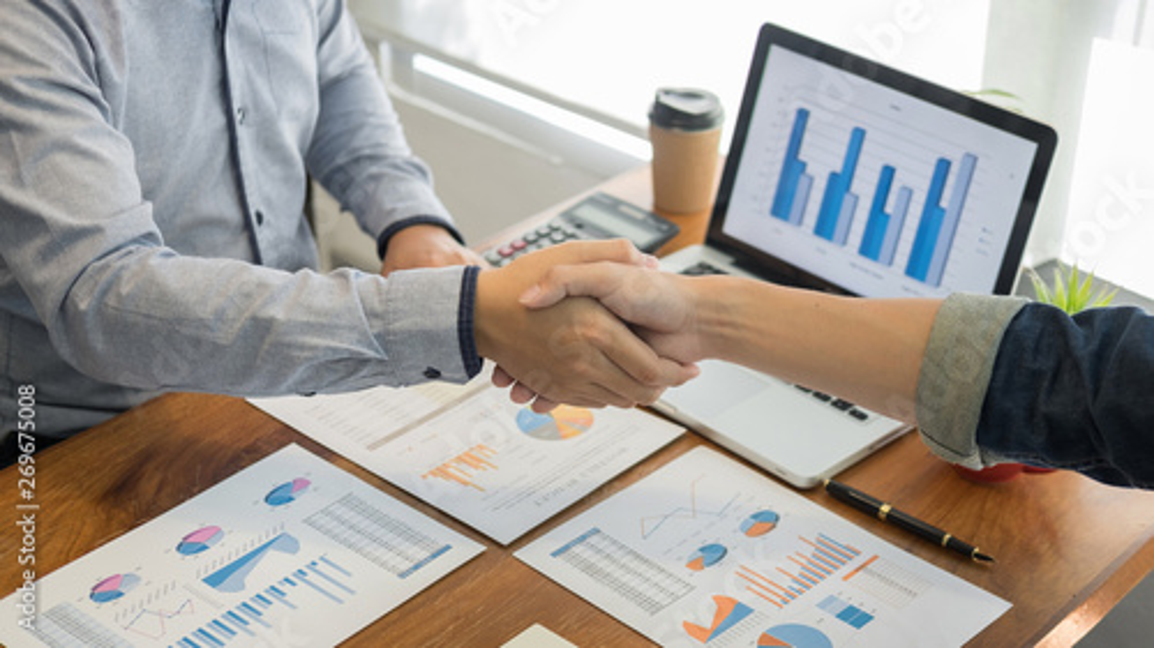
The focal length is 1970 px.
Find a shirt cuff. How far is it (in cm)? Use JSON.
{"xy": [961, 374], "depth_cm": 128.4}
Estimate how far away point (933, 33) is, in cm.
182.8
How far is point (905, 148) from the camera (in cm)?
152.5
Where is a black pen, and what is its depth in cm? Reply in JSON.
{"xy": [903, 520], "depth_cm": 136.9}
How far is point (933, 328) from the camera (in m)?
1.309
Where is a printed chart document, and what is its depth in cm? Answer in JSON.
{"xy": [753, 568], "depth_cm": 132.6}
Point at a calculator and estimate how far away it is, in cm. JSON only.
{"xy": [592, 227], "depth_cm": 170.7}
